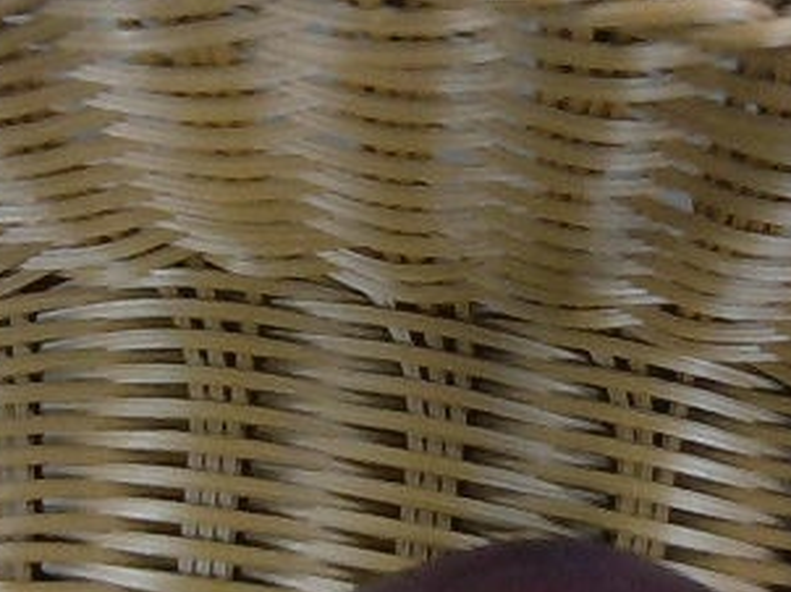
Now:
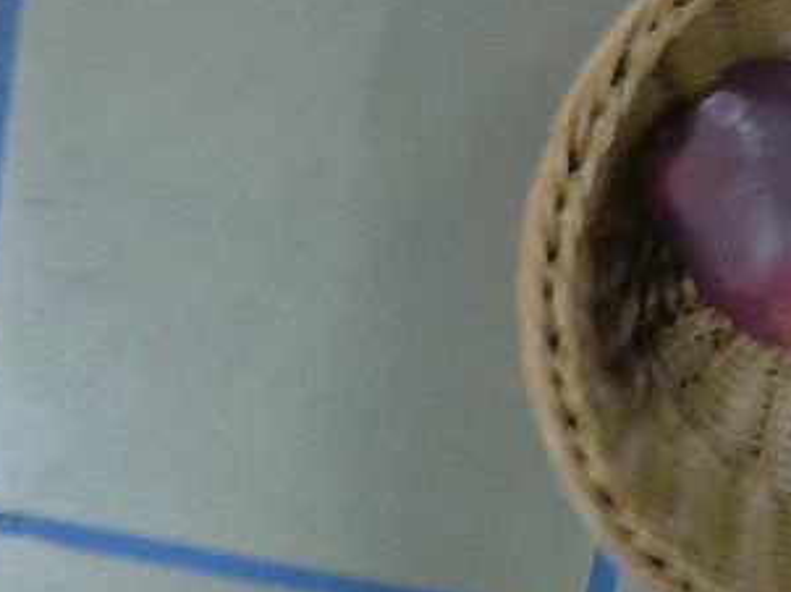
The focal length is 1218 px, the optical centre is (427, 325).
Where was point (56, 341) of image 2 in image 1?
out of view
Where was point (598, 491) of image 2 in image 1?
out of view
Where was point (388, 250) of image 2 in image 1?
out of view
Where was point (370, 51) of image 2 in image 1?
out of view
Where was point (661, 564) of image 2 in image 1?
out of view
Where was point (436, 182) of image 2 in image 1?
out of view
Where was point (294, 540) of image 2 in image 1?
out of view
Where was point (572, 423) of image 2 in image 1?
out of view
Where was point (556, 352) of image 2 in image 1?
out of view
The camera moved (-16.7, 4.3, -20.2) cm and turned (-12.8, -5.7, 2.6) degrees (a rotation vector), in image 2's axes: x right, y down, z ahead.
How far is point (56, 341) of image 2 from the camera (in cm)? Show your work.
Same point in image 1: out of view, so can't triangulate
Depth ≈ 43.4 cm
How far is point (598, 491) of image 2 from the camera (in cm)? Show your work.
Same point in image 1: out of view, so can't triangulate
Depth ≈ 35.4 cm
